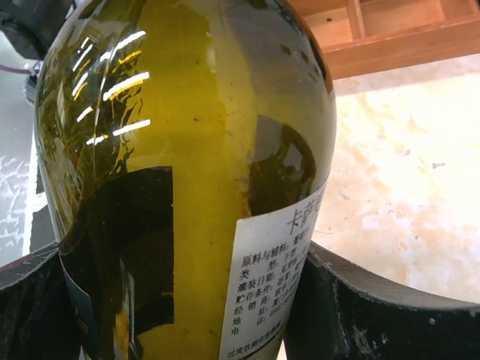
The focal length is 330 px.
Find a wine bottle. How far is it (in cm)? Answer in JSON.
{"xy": [184, 130], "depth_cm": 6.1}
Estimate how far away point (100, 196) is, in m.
0.066
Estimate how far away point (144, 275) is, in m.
0.069
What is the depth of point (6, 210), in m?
0.435
